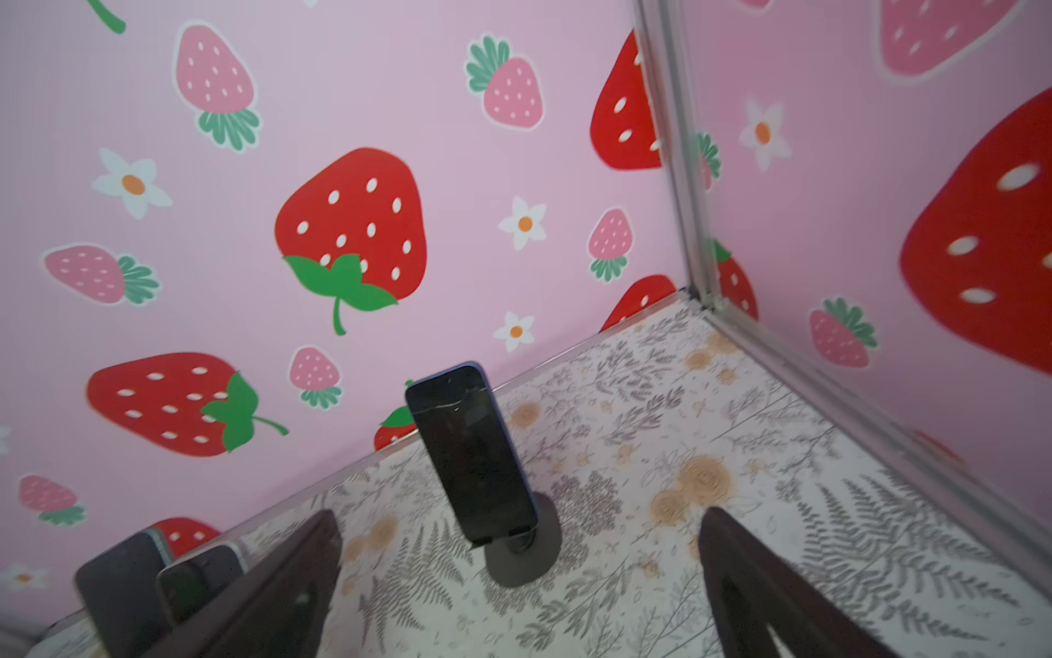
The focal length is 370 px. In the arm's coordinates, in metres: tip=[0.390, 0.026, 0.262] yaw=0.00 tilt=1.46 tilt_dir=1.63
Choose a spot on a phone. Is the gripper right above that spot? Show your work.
Phone: at (451, 403)
Where the gripper would land: below the image
Offset right in the image ≈ -0.102 m
Offset up in the image ≈ 0.165 m
Image right, in the arm's axes = (cos(yaw), sin(yaw)) = (cos(0.00), sin(0.00)) = (1.000, 0.000)
Image up, in the arm's axes = (-sin(yaw), cos(yaw)) = (0.000, 1.000)
Move = offset right * image right + offset up * image up = -0.102 * (1.000, 0.000) + 0.165 * (0.000, 1.000) = (-0.102, 0.165) m
New position = tip + move = (0.390, 0.026) + (-0.102, 0.165) = (0.288, 0.191) m
Distance to move = sqrt((-0.102)^2 + 0.165^2) = 0.194 m
Lined up (within 0.02 m)? 0.194 >= 0.02, so no
